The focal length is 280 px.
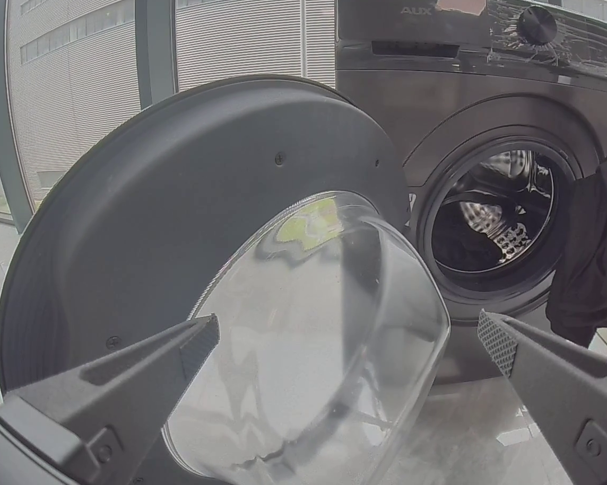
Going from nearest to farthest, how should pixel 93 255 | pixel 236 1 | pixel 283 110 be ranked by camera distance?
pixel 93 255 < pixel 283 110 < pixel 236 1

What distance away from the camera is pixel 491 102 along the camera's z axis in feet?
0.987

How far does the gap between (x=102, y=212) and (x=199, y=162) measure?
0.048 metres

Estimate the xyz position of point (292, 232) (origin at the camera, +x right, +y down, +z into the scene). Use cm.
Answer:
(-0.8, -0.6, 19.0)

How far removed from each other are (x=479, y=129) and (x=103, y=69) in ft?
4.679

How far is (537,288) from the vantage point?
456 mm

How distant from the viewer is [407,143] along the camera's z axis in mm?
356

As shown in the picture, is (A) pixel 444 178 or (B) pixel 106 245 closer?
(B) pixel 106 245

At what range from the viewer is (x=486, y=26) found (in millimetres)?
241

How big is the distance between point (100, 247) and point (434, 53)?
39.8cm

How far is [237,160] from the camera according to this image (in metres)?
0.139

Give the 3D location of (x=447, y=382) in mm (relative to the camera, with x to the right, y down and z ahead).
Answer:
(347, 374, 628)

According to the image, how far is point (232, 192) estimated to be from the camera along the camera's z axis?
14.3cm

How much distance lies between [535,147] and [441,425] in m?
0.629

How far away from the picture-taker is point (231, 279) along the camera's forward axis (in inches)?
6.41

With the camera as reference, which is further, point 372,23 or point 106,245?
point 372,23

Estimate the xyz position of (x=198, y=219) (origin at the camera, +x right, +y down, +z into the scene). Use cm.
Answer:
(-5.2, -1.0, 13.4)

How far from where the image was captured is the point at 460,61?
0.277 m

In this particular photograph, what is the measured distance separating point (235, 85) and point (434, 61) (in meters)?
0.300

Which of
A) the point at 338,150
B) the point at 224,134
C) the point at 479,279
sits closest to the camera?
the point at 224,134

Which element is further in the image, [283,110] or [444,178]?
[444,178]

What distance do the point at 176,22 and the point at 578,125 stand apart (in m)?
1.327

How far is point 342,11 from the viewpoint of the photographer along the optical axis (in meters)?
0.274
